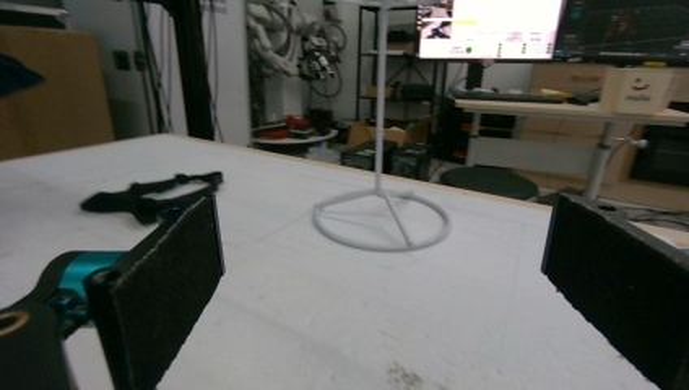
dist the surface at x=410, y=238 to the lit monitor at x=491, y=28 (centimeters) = 160
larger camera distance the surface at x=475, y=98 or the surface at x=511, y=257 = surface at x=475, y=98
